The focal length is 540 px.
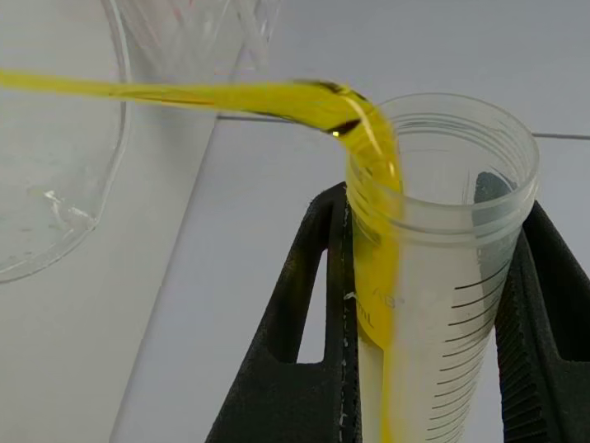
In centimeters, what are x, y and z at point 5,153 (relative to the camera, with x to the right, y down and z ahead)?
(-12.6, -3.0, 25.8)

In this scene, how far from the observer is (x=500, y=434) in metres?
0.300

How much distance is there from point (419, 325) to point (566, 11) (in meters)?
0.443

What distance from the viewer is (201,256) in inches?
16.18

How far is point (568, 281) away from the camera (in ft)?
0.402

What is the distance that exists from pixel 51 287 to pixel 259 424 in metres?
0.225

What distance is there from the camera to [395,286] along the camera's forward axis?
5.56 inches

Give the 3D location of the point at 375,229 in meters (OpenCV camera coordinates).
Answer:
(0.021, 0.002, 0.135)

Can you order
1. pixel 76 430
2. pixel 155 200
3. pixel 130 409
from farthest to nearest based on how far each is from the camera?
pixel 155 200 > pixel 130 409 > pixel 76 430

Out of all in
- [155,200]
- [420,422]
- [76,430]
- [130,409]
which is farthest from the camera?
[155,200]

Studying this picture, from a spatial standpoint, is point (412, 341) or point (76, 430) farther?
point (76, 430)

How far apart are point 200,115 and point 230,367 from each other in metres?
0.199

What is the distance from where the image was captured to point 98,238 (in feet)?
1.077

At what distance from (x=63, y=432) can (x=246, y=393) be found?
0.248 meters

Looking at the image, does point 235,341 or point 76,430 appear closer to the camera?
point 76,430

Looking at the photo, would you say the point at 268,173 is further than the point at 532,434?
Yes

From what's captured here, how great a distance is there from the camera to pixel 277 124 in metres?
0.460

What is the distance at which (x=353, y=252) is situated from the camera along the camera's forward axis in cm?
14.8

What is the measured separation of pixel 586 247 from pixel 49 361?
343mm

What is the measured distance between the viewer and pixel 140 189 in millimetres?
369

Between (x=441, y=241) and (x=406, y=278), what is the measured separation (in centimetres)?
1.6

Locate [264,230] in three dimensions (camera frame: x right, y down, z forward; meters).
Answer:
(-0.022, 0.007, 0.411)

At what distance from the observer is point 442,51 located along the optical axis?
468 millimetres
